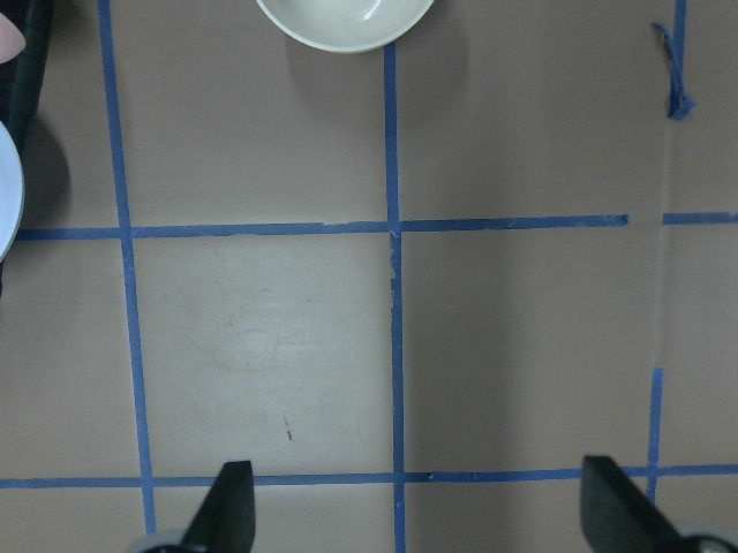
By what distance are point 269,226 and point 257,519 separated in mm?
284

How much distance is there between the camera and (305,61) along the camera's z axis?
0.455 meters

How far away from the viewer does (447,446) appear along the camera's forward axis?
0.507 meters

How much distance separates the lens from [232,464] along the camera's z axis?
14.2cm

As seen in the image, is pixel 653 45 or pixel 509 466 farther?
pixel 509 466

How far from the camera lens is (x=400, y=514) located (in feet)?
1.696

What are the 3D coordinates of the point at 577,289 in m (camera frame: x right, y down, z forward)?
(0.185, 0.010, 0.483)

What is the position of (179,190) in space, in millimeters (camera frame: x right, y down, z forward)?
(-170, -78, 472)

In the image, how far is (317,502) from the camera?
0.516 meters

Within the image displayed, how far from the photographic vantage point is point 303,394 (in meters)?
0.500

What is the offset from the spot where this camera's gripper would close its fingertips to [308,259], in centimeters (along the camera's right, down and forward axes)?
(-7.0, -7.5, 32.1)

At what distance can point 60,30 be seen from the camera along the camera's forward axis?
452 mm

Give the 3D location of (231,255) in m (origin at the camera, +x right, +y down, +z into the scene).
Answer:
(-0.127, -0.021, 0.481)

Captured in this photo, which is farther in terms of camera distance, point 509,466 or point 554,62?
point 509,466

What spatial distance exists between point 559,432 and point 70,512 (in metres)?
0.477

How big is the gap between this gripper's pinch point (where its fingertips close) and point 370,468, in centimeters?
37.2

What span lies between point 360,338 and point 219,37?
288 mm

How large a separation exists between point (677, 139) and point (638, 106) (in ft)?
0.149

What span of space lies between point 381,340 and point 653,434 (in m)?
0.273

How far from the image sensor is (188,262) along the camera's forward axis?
482mm

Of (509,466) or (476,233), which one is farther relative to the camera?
(509,466)

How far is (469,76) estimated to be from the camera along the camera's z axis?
456mm

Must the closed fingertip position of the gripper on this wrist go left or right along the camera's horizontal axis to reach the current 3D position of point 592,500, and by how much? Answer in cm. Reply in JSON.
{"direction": "right", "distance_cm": 4.4}

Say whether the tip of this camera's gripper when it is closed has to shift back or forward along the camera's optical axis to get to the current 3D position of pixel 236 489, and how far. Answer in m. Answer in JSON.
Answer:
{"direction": "back", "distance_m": 0.031}

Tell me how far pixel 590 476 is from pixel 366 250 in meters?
0.355
